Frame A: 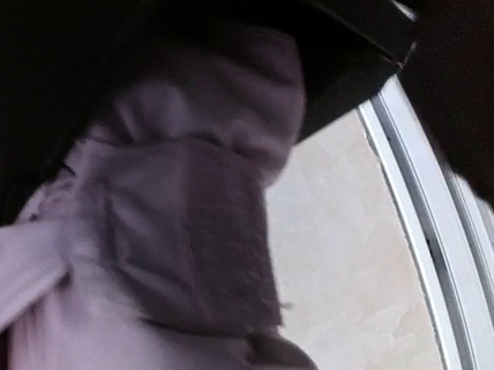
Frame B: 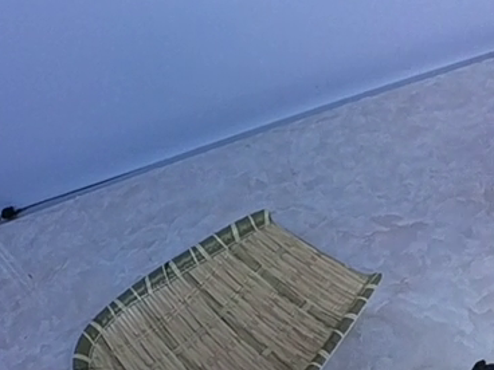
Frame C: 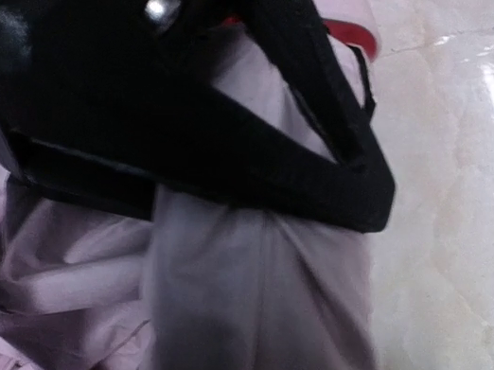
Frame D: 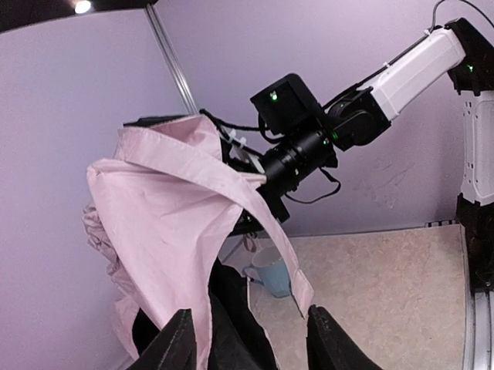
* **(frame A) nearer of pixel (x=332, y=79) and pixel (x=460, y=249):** pixel (x=332, y=79)
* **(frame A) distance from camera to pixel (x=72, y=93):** 5 cm
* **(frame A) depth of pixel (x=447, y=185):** 18 cm
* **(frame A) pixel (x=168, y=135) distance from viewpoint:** 6 cm
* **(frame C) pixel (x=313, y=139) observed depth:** 7 cm
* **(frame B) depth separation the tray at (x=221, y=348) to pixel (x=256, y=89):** 24 cm
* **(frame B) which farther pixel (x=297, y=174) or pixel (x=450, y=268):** pixel (x=297, y=174)
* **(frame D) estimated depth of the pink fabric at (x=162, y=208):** 18 cm
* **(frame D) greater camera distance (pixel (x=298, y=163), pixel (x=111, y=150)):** pixel (x=111, y=150)
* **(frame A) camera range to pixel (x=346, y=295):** 14 cm
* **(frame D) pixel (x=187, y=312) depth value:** 9 cm
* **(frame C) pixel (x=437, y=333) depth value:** 8 cm
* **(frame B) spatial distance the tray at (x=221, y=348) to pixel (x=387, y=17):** 43 cm
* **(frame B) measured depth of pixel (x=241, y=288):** 36 cm
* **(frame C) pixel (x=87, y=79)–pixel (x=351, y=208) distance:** 5 cm
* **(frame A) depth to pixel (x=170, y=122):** 6 cm
